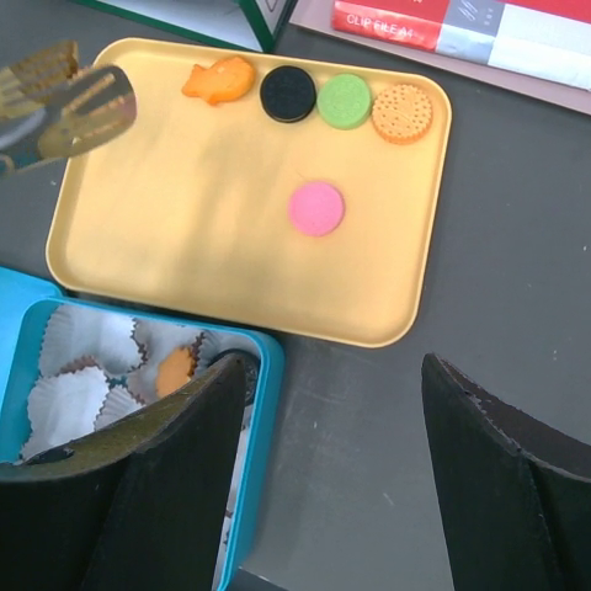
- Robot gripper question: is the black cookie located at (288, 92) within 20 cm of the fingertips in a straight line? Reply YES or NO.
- NO
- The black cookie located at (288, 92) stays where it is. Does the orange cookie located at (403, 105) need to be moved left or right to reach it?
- left
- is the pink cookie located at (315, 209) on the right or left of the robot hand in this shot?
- left
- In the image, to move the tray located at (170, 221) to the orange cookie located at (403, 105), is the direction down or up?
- up
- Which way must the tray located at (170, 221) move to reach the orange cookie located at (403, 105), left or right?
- right
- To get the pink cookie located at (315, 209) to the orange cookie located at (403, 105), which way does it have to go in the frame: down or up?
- up
